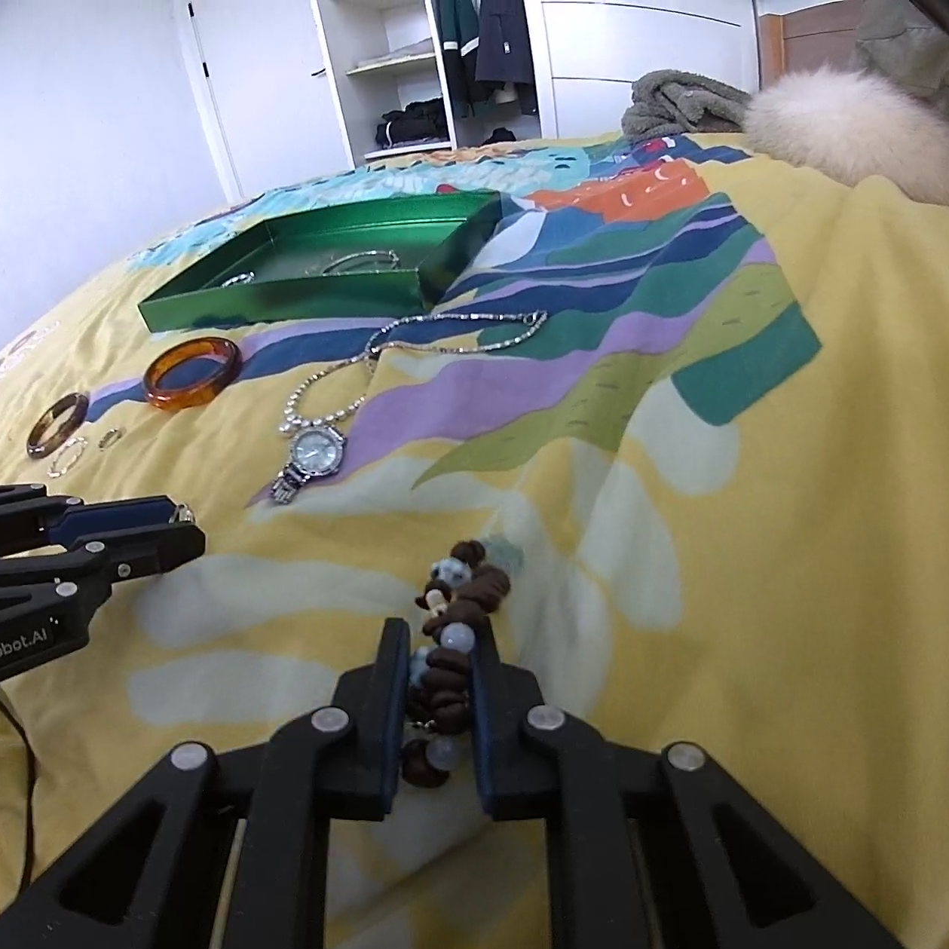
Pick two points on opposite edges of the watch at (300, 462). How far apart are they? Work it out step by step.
Physical size ≈ 3.6 cm
Opposite edges: (277, 478), (343, 435)
Size in pixels = √((343 − 277)² + (478 − 435)²) = 79 px
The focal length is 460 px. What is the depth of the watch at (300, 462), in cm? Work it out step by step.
Distance from the camera = focal length × physical size / size in pixels = 460 × 3.6 / 79 = 21.0 cm
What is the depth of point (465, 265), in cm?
30.4
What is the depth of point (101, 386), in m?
0.325
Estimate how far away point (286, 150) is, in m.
1.801
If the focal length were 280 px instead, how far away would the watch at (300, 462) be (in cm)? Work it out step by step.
Distance from the camera = focal length × physical size / size in pixels = 280 × 3.6 / 79 = 12.8 cm
